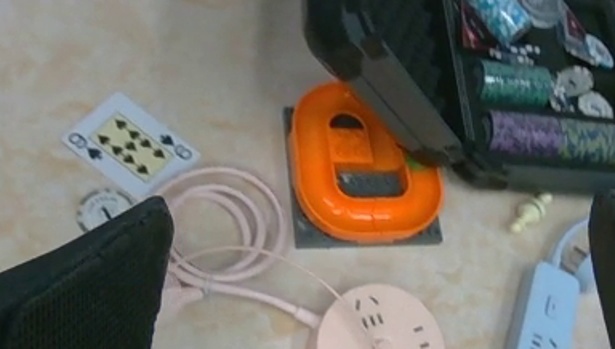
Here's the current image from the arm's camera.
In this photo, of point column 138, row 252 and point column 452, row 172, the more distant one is point column 452, row 172.
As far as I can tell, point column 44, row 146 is 21.6 inches from the camera.
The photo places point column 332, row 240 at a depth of 22.4 inches.
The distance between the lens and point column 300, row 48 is 25.7 inches.
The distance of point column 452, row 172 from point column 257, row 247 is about 8.1 inches.
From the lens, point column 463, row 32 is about 24.9 inches away.
